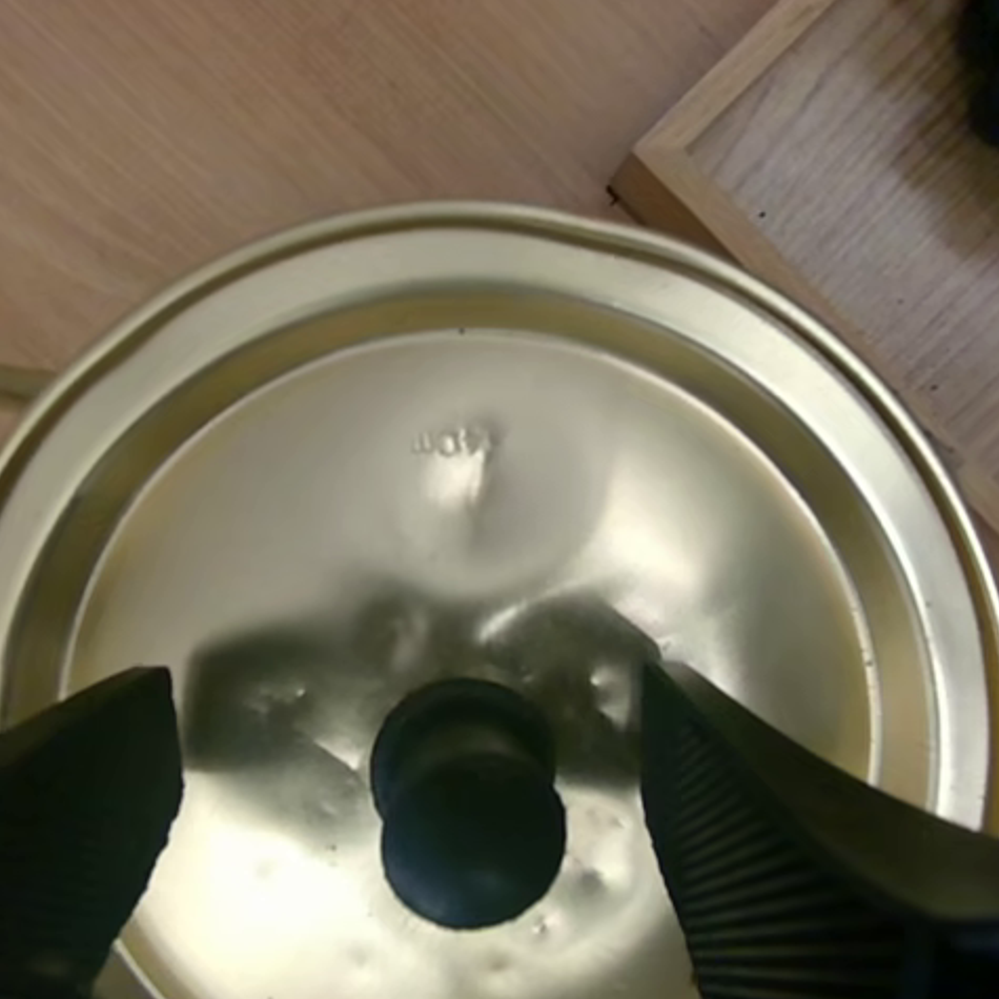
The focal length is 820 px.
Q: I'm curious how wide the black knob at (x=470, y=800) is. Tell me briefly.
A: It measures about 0.9in.
Q: Estimate the camera's range to the black knob at (x=470, y=800). Tell me briefly.
A: Approximately 3.8in.
